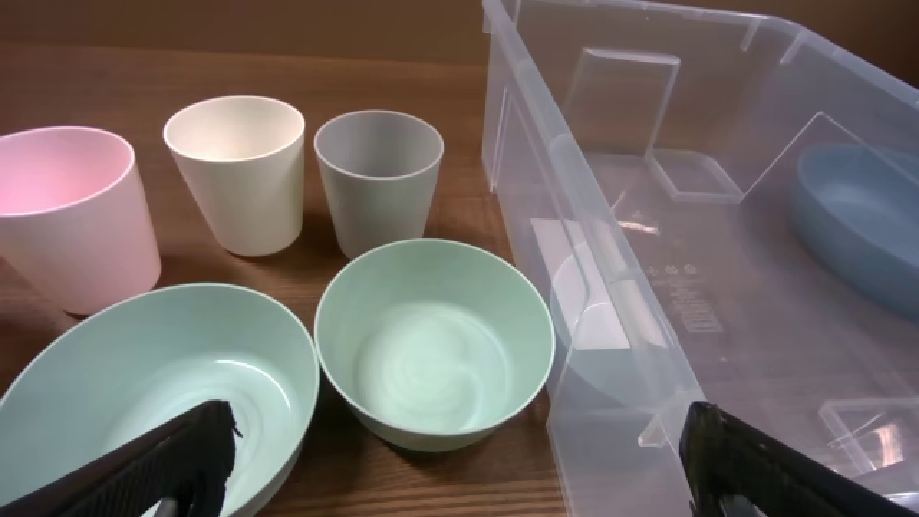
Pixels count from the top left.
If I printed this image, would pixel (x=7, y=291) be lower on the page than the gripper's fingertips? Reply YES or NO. NO
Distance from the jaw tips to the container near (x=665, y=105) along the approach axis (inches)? 15.0
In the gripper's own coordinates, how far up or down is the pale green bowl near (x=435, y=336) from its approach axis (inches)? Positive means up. -3.6
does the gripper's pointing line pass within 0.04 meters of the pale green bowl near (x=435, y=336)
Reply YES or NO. NO
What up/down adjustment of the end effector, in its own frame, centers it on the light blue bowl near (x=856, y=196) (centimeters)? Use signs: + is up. -3.6
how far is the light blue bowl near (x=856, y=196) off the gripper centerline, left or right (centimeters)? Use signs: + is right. 29.4
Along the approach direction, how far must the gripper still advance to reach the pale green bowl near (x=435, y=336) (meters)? 0.161
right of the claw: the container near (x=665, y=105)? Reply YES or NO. YES
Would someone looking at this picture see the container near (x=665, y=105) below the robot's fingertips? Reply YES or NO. NO
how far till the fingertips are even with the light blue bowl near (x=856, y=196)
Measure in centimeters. 25.8
